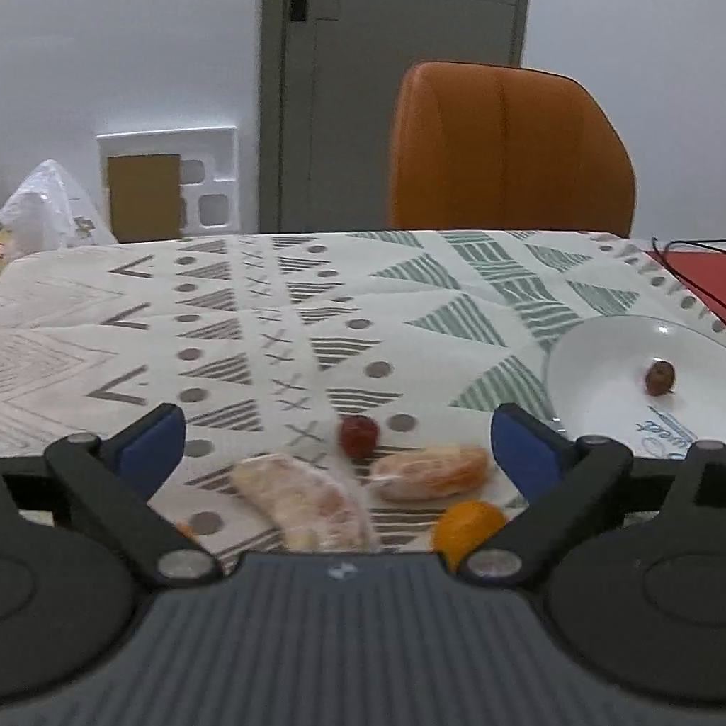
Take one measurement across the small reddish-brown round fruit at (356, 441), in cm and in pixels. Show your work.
Actual size ≈ 2.5 cm
Edge pixels: (354, 459), (361, 416)
Size in the image = √((361 − 354)² + (459 − 416)²) = 44 px
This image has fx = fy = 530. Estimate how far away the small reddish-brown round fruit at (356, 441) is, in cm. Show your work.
Depth = focal length × actual size ÷ size in the image = 530 × 2.5 ÷ 44 = 30.1 cm
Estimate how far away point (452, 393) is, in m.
0.340
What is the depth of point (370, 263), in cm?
49.0
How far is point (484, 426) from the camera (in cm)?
31.6
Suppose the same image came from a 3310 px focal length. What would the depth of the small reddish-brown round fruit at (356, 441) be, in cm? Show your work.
Depth = focal length × actual size ÷ size in the image = 3310 × 2.5 ÷ 44 = 188.1 cm
